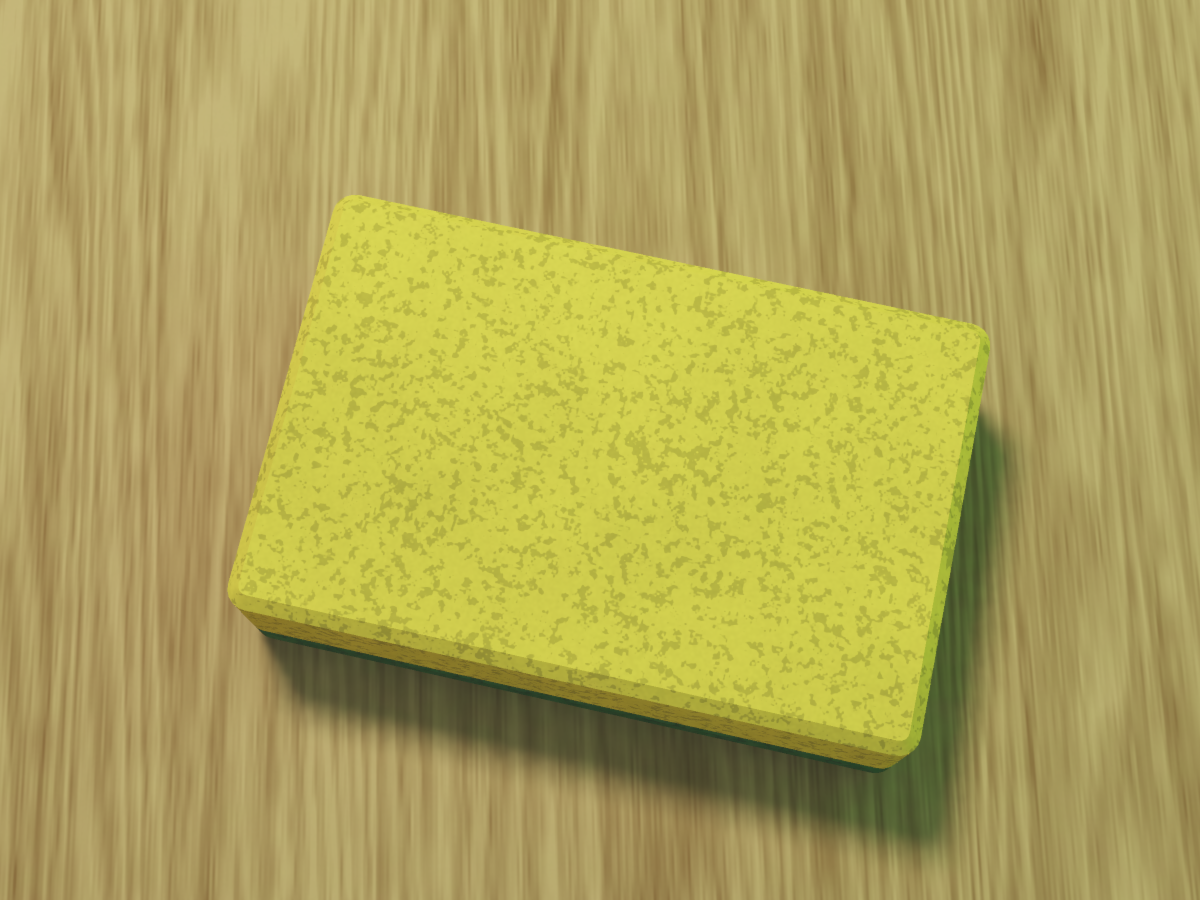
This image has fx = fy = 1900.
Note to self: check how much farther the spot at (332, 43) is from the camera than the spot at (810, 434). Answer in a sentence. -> How much farther the spot at (332, 43) is than the spot at (810, 434) from the camera: 4.8 centimetres.
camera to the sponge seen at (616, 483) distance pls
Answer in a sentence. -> The distance between the lens and the sponge seen at (616, 483) is 29.3 centimetres.
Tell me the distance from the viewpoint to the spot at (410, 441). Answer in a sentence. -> The camera is separated from the spot at (410, 441) by 29.4 centimetres.
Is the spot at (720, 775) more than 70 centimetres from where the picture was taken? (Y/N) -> N
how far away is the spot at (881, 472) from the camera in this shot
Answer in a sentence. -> The range from the camera to the spot at (881, 472) is 29.3 centimetres.
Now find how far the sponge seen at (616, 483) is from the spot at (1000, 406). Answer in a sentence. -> As the crow flies, the spot at (1000, 406) to the sponge seen at (616, 483) is 7.5 centimetres.
